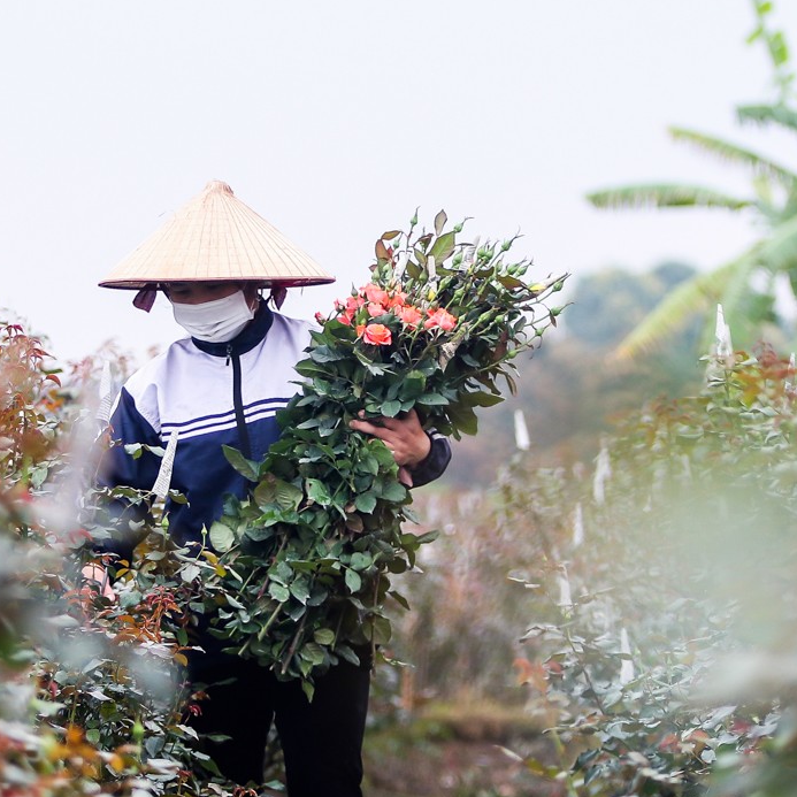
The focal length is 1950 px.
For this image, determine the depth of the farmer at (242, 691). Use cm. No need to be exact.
345

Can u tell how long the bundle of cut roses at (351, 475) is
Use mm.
818

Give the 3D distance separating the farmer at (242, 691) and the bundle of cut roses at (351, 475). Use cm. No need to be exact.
44

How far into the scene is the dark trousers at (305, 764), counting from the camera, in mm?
3394

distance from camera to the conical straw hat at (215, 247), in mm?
3555

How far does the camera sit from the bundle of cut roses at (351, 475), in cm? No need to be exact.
337

